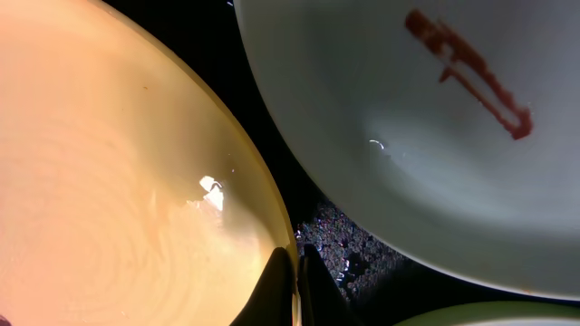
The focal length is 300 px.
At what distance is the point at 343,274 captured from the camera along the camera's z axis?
11.6 cm

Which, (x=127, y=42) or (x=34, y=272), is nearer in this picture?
(x=127, y=42)

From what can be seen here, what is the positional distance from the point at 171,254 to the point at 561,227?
0.129m

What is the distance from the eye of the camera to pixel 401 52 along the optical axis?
0.261 ft

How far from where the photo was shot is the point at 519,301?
112 mm

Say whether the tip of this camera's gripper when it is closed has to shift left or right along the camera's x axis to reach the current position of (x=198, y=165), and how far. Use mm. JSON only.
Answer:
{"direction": "left", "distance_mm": 28}

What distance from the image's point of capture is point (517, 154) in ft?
0.285

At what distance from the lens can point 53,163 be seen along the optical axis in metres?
0.096

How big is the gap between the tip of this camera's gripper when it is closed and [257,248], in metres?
0.012

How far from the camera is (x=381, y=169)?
0.300 feet

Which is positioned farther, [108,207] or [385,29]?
[108,207]

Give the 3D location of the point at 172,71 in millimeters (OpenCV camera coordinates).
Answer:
(-32, -25, 83)

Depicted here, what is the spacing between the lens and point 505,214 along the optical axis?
93 millimetres

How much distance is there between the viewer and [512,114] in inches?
3.27

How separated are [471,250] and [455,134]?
0.038m

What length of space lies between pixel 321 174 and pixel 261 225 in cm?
2.7

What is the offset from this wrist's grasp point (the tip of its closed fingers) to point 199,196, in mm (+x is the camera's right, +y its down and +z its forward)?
(-28, -23, 0)

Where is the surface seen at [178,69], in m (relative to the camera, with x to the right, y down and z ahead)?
(-0.031, -0.026, 0.083)

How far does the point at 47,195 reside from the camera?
0.331ft

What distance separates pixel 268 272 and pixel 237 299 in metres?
0.044

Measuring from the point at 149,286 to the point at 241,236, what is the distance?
4.5 centimetres

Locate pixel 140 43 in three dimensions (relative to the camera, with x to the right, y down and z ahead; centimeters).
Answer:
(-4.0, -3.2, 8.0)

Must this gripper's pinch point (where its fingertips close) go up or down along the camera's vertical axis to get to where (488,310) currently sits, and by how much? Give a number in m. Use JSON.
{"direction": "down", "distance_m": 0.022}

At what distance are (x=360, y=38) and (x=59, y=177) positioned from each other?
105 mm

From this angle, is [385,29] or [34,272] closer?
[385,29]
